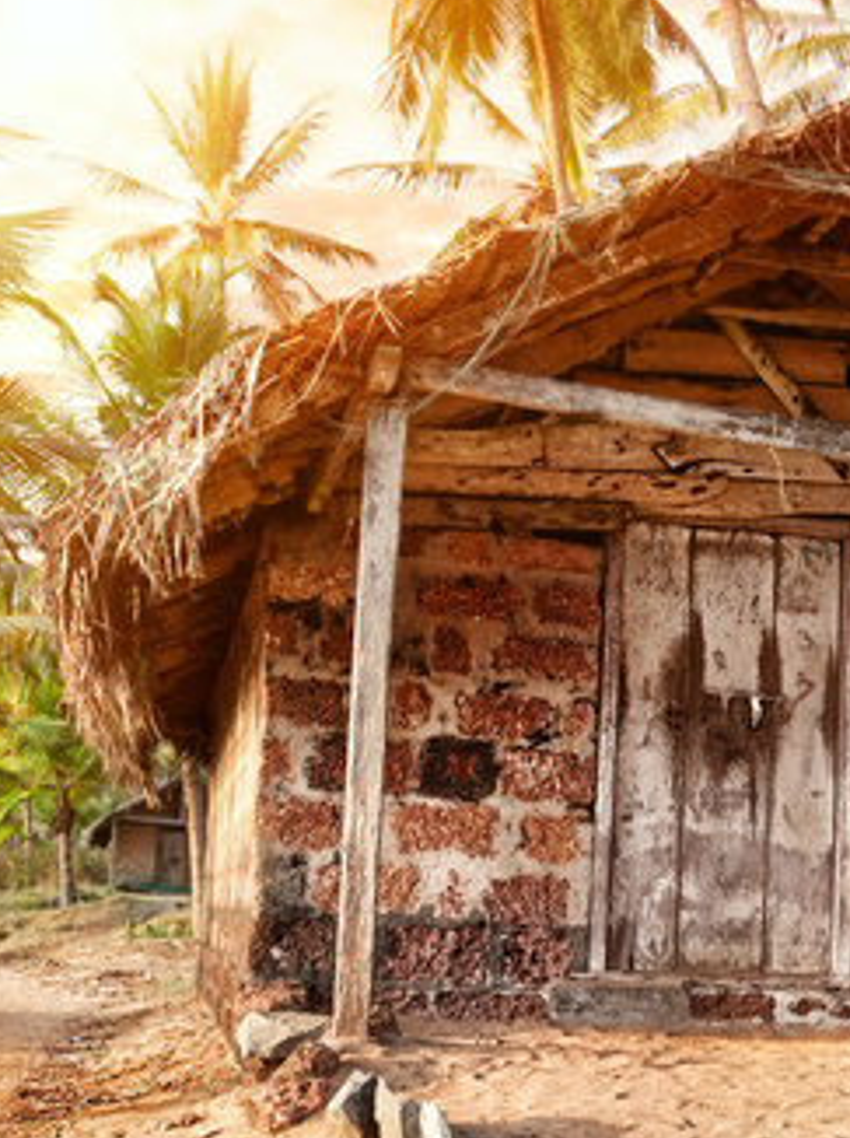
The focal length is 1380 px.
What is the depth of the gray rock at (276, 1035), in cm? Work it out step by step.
Edges: (235, 1034), (324, 1034)
True size ≈ 31.9 cm
Apparent size = 324 - 235 = 89 px
Depth = focal length · true size / apparent size = 1380 · 31.9 / 89 = 494.6 cm
